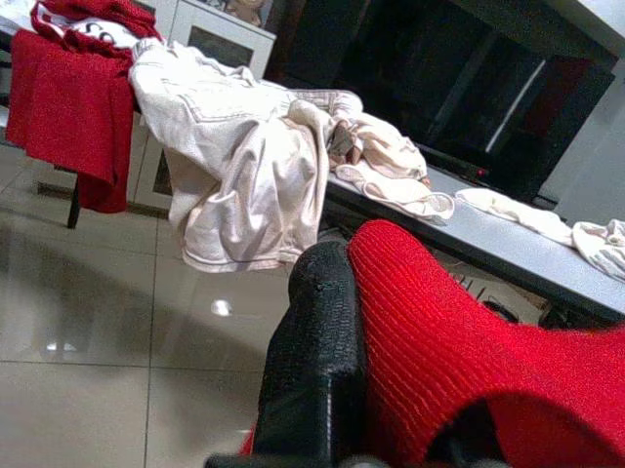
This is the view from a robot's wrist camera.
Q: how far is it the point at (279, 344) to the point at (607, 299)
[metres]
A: 0.655 m
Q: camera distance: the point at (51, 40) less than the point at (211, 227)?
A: No
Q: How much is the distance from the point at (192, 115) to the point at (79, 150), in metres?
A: 0.178 m
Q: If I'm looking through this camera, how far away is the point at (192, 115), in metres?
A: 0.470 m
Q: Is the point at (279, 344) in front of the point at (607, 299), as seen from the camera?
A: Yes
